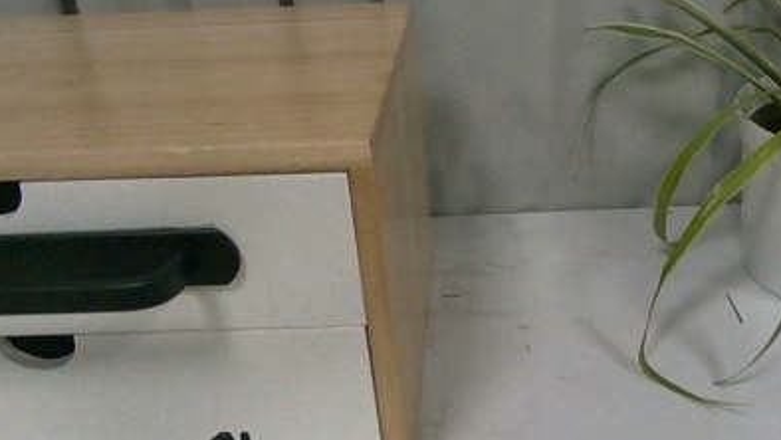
(1) What is the lateral distance, with direction, from the gripper tips to the handle at x=36, y=272?
Solution: left: 19.1 centimetres
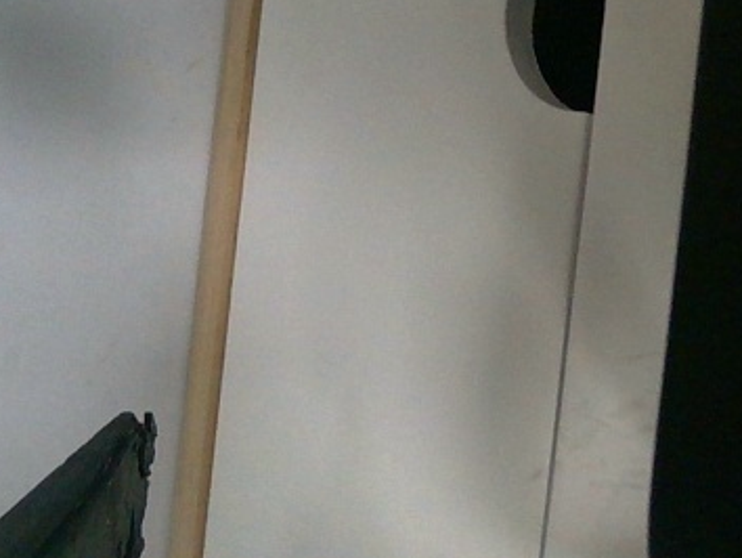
(2) What is the lateral distance, with direction, from the gripper tips to the drawer at x=642, y=240?
Solution: right: 3.2 centimetres
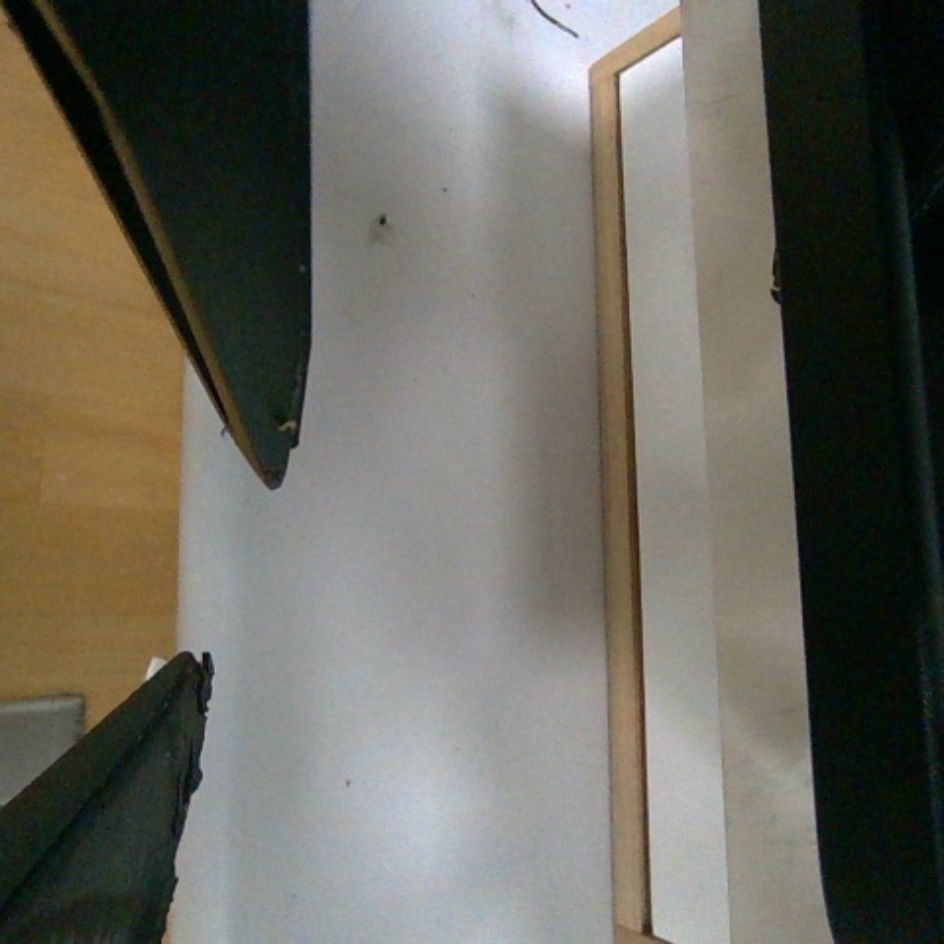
(3) What is the lateral distance, with direction, from the gripper tips to the light wood strip at x=612, y=488?
Solution: right: 6.2 centimetres
